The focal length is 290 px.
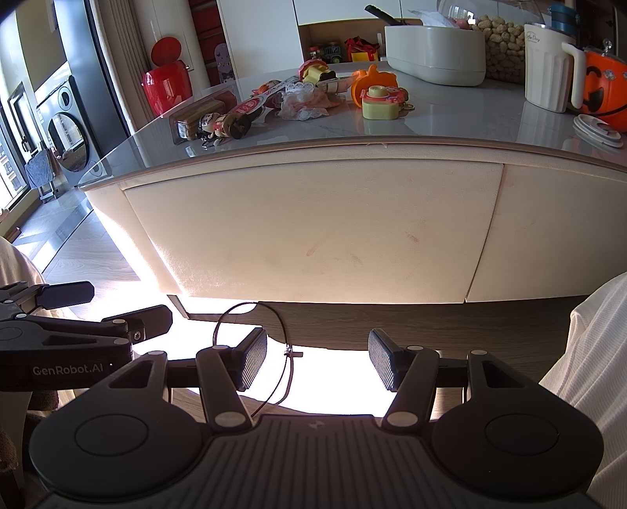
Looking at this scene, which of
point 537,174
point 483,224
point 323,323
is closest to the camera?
point 537,174

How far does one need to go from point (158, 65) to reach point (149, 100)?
237 mm

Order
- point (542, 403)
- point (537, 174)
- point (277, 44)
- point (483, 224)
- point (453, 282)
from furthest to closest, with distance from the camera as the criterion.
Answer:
point (277, 44), point (453, 282), point (483, 224), point (537, 174), point (542, 403)

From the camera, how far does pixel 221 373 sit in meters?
0.074

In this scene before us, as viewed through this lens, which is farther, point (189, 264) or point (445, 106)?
point (189, 264)

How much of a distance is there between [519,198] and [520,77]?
1.350ft

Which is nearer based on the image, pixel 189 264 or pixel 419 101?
pixel 419 101

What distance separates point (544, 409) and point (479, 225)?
276 millimetres

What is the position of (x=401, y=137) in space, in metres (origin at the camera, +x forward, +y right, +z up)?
(0.230, 0.075, 0.110)

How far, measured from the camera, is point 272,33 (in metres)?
1.296

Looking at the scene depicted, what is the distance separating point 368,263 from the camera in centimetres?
34.8

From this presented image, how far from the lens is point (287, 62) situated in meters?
1.427

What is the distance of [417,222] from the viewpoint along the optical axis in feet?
0.959

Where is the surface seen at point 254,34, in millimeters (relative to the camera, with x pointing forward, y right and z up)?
(1308, -363, 1357)

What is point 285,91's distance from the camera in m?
0.287

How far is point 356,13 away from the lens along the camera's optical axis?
115.4 cm

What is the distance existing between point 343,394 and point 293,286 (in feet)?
0.828

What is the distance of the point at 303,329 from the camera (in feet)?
2.034

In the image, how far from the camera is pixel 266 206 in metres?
0.305

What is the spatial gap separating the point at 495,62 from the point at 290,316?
71.4cm

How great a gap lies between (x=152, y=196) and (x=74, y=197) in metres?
2.305

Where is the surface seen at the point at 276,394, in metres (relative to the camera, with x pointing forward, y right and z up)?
(0.528, -0.077, -0.257)

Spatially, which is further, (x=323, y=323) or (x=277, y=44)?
(x=277, y=44)
